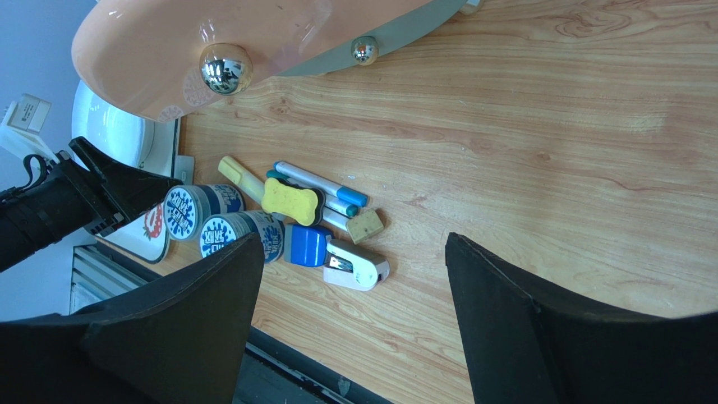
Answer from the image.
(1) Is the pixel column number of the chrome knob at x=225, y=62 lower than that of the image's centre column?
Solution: yes
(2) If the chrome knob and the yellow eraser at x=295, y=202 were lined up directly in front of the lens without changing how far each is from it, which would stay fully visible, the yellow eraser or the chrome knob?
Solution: the chrome knob
